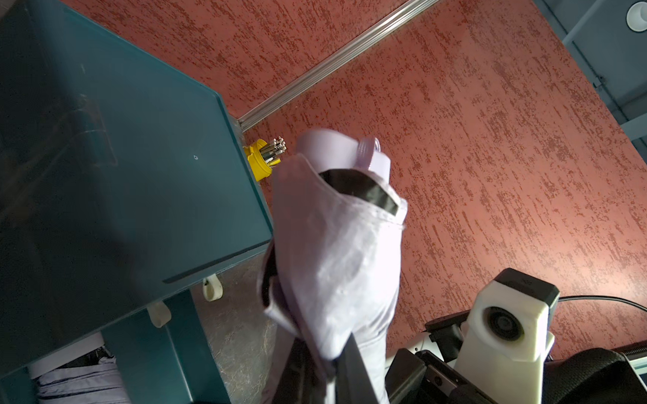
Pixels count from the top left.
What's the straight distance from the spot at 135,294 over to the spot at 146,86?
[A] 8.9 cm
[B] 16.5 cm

B

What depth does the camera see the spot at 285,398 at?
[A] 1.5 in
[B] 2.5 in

B

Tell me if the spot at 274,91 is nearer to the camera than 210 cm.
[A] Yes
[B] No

A

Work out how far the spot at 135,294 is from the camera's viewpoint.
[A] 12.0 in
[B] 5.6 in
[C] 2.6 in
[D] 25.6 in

B

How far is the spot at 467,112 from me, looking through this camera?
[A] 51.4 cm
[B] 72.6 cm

B

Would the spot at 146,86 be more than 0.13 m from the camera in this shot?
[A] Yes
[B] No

A

